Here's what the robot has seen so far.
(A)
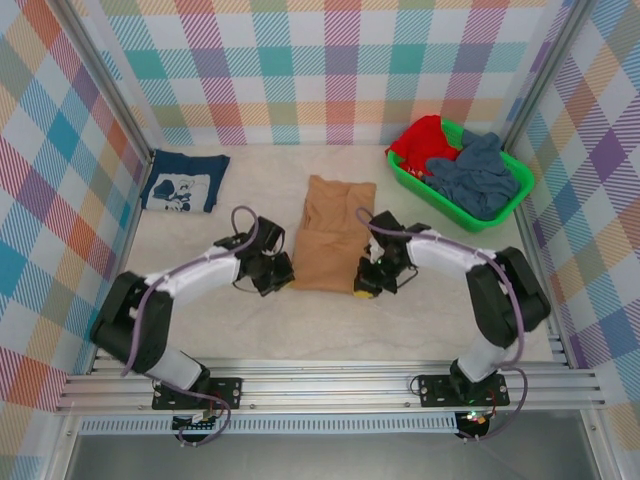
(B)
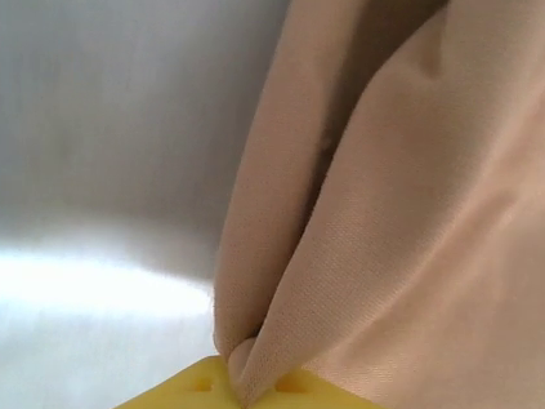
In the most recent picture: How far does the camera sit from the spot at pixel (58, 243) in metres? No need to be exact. Approximately 0.11 m
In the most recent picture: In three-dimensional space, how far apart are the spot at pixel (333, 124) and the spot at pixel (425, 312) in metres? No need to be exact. Approximately 0.07 m
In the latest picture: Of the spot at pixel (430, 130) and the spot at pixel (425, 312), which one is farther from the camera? The spot at pixel (425, 312)
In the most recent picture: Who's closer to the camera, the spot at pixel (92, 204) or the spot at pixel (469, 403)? The spot at pixel (92, 204)
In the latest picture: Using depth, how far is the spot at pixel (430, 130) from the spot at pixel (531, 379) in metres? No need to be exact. Approximately 0.13 m
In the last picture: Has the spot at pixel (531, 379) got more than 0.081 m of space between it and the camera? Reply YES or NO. YES
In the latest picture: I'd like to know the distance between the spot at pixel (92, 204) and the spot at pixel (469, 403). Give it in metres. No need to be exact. Approximately 0.15 m
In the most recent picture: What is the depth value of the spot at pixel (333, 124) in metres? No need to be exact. Approximately 0.11 m
